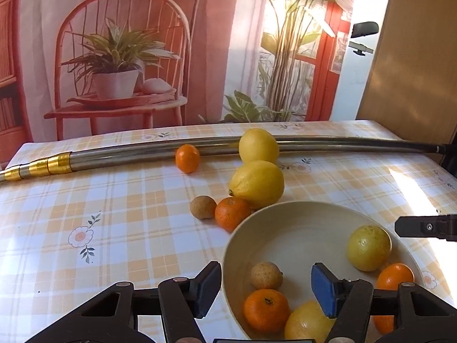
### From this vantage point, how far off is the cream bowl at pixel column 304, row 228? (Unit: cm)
About 28.3 centimetres.

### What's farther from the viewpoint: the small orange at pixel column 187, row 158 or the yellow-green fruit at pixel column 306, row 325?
That would be the small orange.

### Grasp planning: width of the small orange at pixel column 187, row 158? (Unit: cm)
I'd estimate 3.4 centimetres.

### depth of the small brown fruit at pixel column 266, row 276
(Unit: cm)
Around 20.4 centimetres.

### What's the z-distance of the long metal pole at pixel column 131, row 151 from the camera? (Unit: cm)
It's 33.0 centimetres away.

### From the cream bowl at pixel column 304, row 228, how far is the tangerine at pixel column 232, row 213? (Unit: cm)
About 8.1 centimetres, straight-line.

